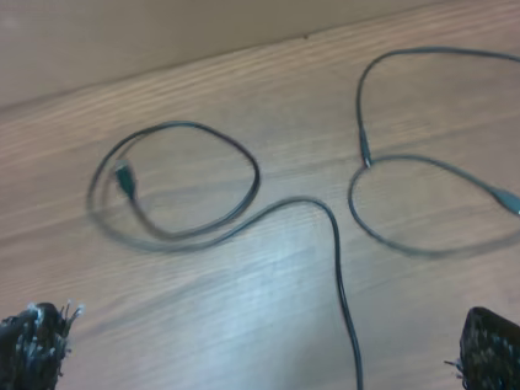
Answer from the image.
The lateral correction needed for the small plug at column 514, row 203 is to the right.
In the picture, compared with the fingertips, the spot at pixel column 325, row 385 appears lower.
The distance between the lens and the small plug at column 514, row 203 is 399 mm.
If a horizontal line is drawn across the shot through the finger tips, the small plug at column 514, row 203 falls above it.
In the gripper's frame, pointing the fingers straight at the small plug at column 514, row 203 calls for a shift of 245 mm to the right and 113 mm down.
